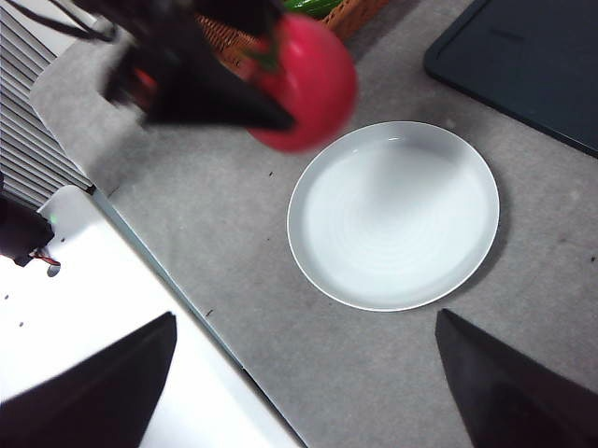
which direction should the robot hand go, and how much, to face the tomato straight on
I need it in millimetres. right: 3 millimeters / up: 61 millimeters
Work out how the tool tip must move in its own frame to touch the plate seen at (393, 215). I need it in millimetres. right: 80 millimeters / down: 61 millimeters / forward: 257 millimeters
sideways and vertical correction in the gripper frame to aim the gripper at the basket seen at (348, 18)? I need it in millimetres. right: 45 millimeters / up: 113 millimeters
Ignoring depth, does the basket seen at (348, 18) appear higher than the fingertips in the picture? yes
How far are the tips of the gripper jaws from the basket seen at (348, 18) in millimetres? 420 millimeters
